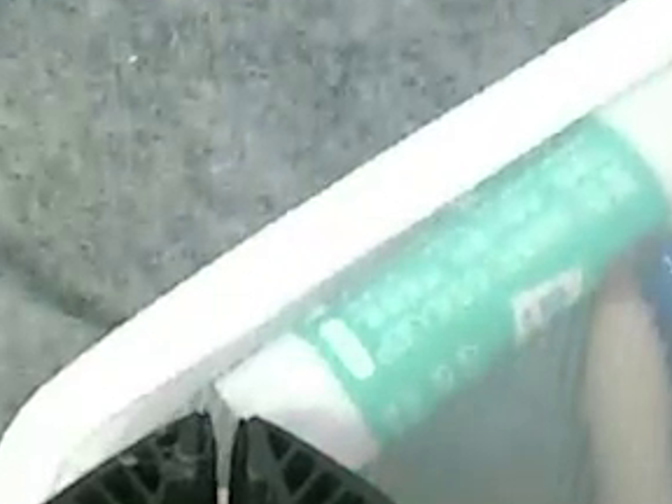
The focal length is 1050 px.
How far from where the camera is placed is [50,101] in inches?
6.04

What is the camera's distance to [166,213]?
0.494 ft

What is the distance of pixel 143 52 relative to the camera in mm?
156

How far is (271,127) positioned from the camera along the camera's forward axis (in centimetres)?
15.4

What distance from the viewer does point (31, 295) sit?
5.78 inches

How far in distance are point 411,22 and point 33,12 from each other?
0.06 meters

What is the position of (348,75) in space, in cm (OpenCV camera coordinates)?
(0.2, -2.6, 15.6)

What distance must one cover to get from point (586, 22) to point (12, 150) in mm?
87

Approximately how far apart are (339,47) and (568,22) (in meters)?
0.03

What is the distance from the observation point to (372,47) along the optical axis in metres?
0.16

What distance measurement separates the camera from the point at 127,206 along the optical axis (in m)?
0.15

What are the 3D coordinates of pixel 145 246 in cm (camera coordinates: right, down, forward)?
(-2.7, -0.1, 14.9)

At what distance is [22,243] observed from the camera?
14.9 cm

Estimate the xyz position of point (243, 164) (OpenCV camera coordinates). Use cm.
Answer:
(-1.3, -1.3, 15.3)

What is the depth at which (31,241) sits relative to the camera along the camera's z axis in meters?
0.15
